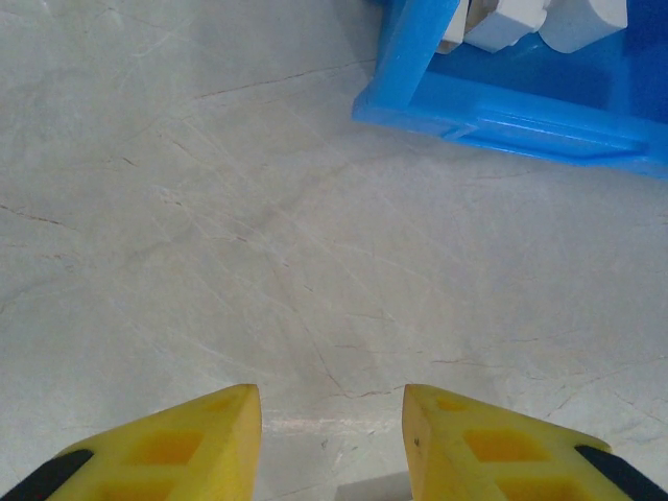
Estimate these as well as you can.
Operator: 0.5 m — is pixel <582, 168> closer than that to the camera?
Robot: Yep
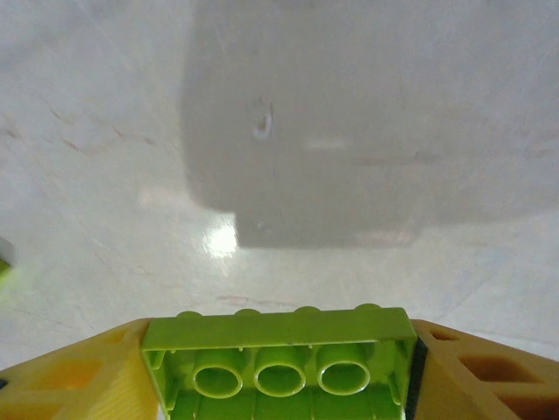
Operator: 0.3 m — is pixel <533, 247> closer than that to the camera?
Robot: Yep
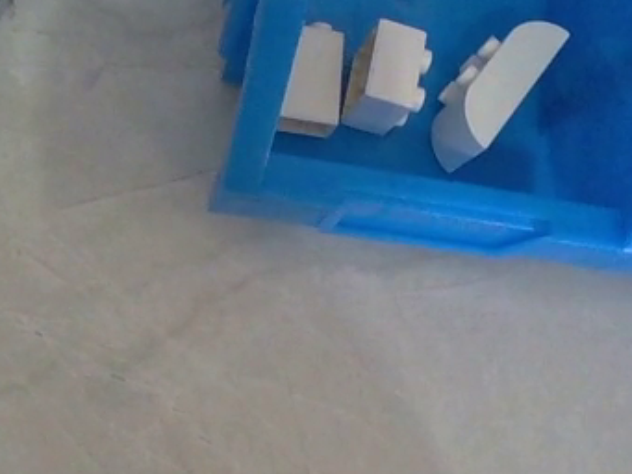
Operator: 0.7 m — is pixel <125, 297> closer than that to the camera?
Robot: Yep
